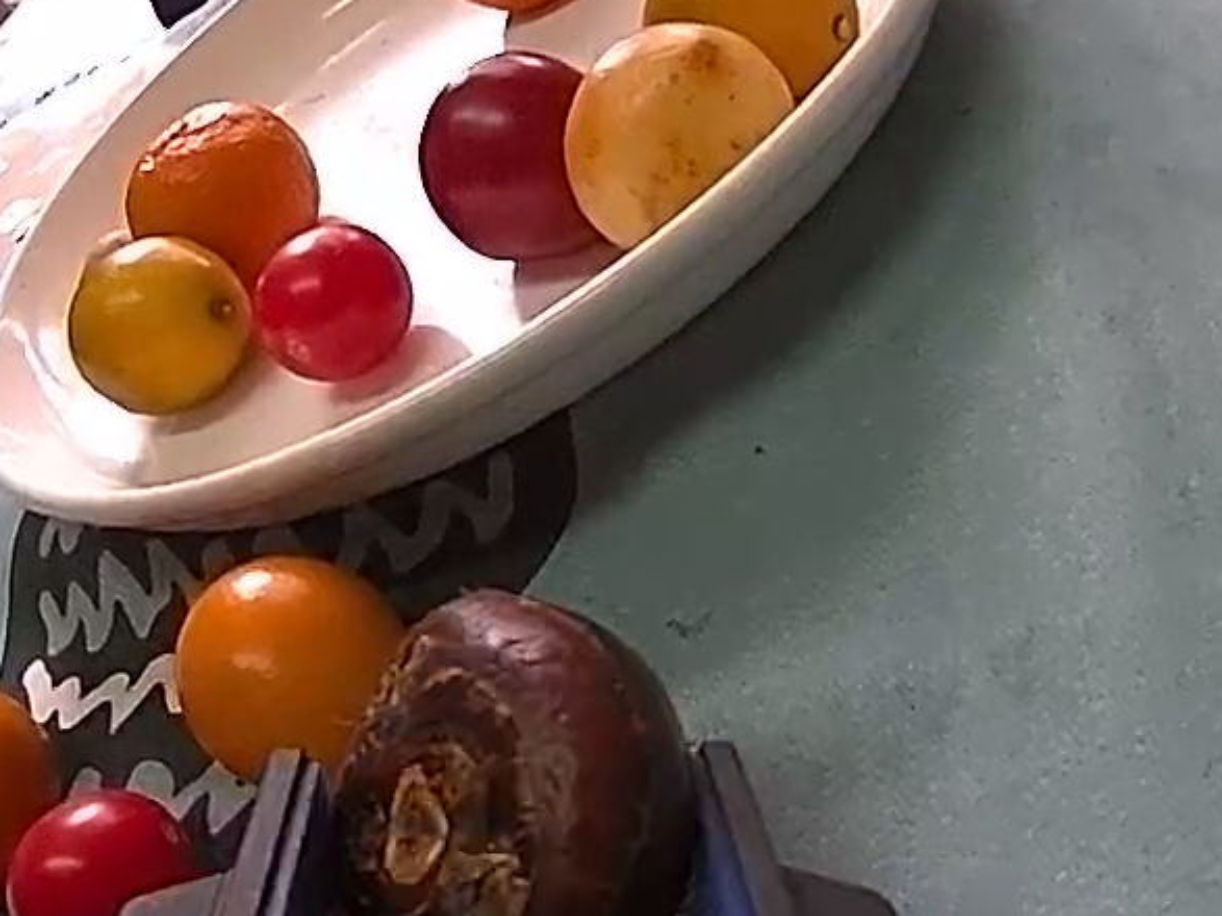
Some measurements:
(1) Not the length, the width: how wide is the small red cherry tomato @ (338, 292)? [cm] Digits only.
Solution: 2.9
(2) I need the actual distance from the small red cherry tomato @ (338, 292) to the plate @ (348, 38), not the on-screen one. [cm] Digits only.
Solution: 17.0
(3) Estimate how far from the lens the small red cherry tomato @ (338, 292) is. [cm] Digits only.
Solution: 23.2
